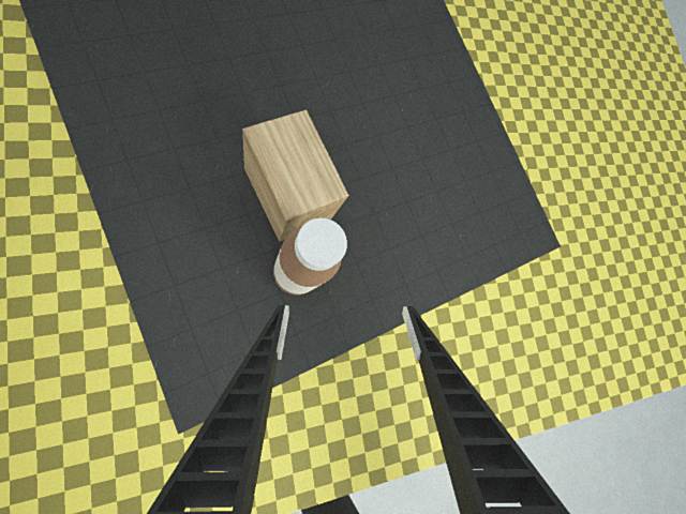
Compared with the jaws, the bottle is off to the left.
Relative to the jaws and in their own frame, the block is 3.7 centimeters left, 4.1 centimeters up and 11.6 centimeters forward.
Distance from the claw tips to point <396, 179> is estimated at 22.4 centimeters.
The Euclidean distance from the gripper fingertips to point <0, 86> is 35.6 centimeters.
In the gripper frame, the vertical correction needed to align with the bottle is 1.7 centimeters up.
